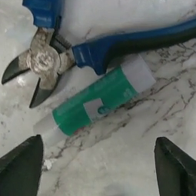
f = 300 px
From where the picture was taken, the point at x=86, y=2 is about 0.17 m away.
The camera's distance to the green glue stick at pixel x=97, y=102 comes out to 0.17 m.
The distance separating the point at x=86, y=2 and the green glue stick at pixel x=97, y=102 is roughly 0.06 m.
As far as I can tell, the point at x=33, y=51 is 0.17 m from the camera.
